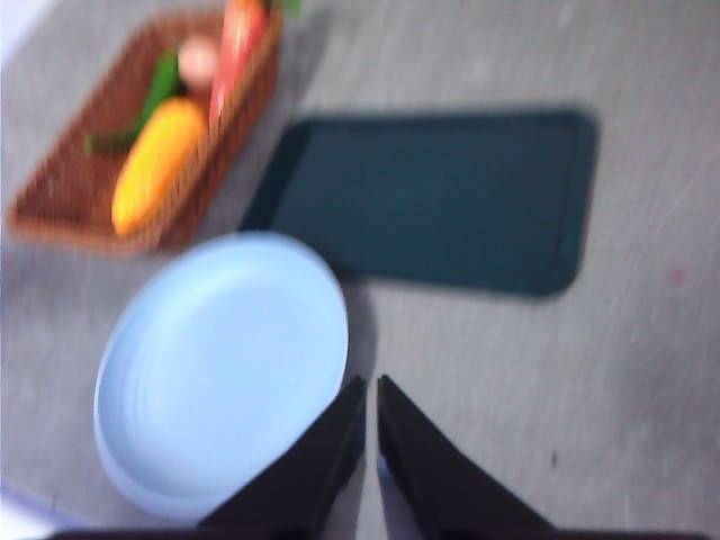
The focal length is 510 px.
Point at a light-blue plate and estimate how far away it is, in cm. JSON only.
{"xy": [219, 366], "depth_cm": 37.8}
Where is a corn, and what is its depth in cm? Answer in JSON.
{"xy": [155, 165], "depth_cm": 42.3}
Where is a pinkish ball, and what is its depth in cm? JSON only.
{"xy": [197, 62], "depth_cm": 50.8}
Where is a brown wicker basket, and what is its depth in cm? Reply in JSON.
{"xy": [45, 197], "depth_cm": 46.5}
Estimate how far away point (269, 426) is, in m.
0.34
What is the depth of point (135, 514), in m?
0.35
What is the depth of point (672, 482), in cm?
25.3
